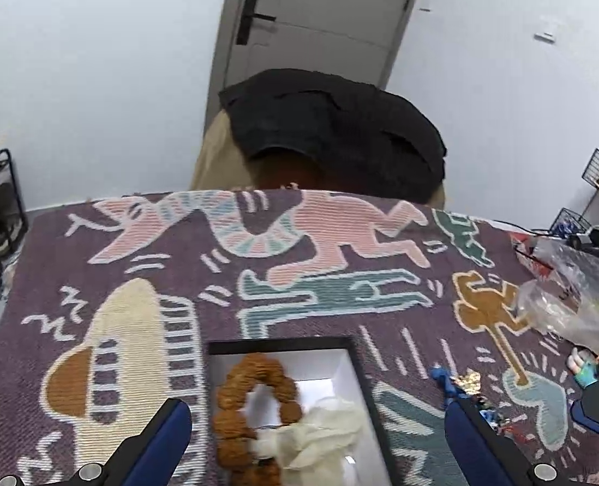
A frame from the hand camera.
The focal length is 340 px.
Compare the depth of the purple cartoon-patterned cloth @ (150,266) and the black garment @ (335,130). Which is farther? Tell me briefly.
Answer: The black garment is further.
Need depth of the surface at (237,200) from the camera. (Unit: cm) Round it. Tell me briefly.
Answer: 42 cm.
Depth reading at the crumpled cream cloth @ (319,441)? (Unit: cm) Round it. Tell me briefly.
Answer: 18 cm from the camera.
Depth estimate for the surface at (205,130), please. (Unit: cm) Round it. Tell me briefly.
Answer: That's 154 cm.
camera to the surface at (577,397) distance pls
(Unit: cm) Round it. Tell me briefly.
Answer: About 29 cm.
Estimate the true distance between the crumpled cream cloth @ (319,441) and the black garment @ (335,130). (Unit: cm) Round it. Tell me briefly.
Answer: That's roughly 57 cm.
